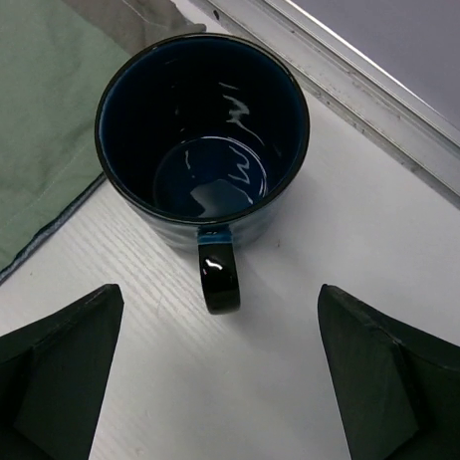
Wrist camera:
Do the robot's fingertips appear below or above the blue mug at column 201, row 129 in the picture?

Below.

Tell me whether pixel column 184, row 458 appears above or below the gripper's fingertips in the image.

Below.

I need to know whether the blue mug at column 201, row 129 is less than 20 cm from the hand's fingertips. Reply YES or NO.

YES.

